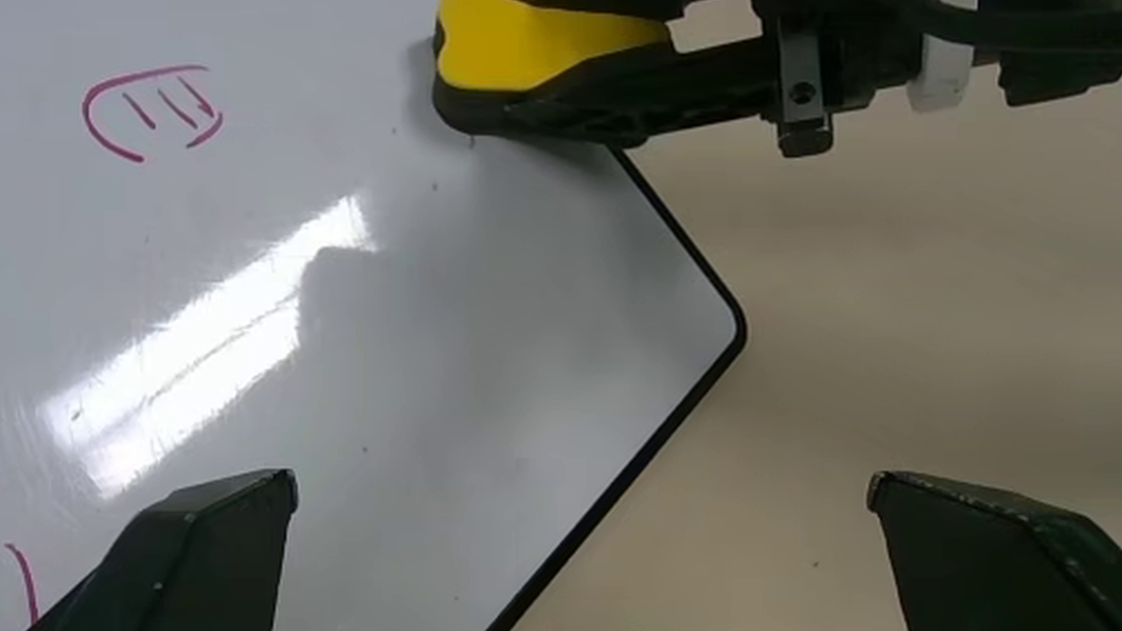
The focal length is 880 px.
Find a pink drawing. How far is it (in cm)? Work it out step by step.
Position in the image: (143, 89)
Opposite edges: (89, 131), (206, 97)
Size in the image = √((206 - 89)² + (131 - 97)²) = 122 px
Physical size ≈ 3.0 cm
Depth = focal length · physical size / size in the image = 880 · 3.0 / 122 = 21.6 cm
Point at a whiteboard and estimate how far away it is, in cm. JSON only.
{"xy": [156, 234], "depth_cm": 19.6}
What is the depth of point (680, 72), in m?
0.221
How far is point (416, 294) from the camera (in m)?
0.228
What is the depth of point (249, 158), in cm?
21.5
